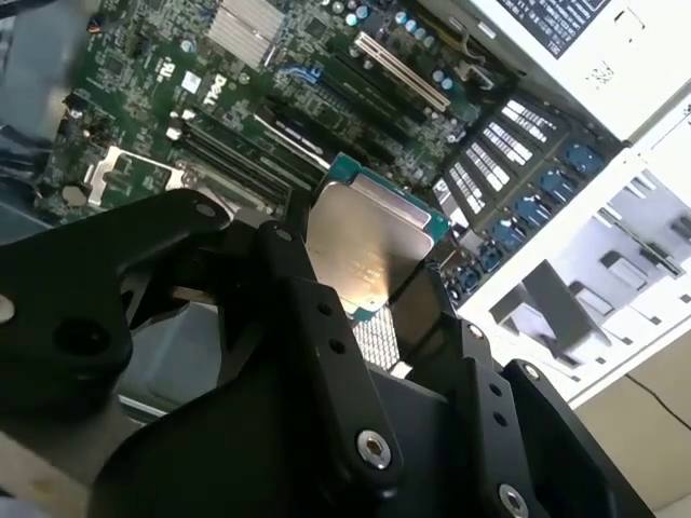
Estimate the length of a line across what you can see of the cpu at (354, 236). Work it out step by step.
Physical span ≈ 4.2 cm
Opposite edges: (312, 208), (410, 274)
Apparent span = √((410 − 312)² + (274 − 208)²) = 118 px
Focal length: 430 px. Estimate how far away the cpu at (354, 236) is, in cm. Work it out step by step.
Depth = focal length × physical span ÷ apparent span = 430 × 4.2 ÷ 118 = 15.3 cm
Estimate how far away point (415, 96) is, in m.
0.339
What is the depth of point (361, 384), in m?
0.073
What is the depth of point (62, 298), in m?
0.065
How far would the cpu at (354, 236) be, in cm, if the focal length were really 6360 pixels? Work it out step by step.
Depth = focal length × physical span ÷ apparent span = 6360 × 4.2 ÷ 118 = 226.4 cm
